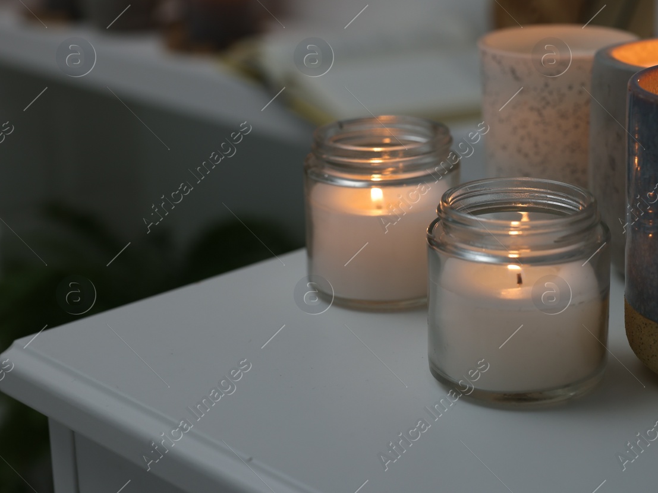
Input: How far off is the gray candle in background located at (x=616, y=116) from whoever took this picture?
Output: 20.8 inches
Input: If I'm looking through this camera, how far away is the small glass jar candle located at (x=518, y=291)?
Output: 18.9 inches
Input: Depth of point (x=323, y=333) from the viewer?
Output: 21.0 inches
Input: Compute the depth of point (x=343, y=350) in camera coordinates.
Output: 20.5 inches
Input: How far from the gray candle in background located at (x=616, y=116) is the small glass jar candle located at (x=518, y=291)?
Output: 3.4 inches
Input: Is point (x=456, y=356) less than 40 inches from the camera? Write 1 for yes and 0 for no.
Output: 1
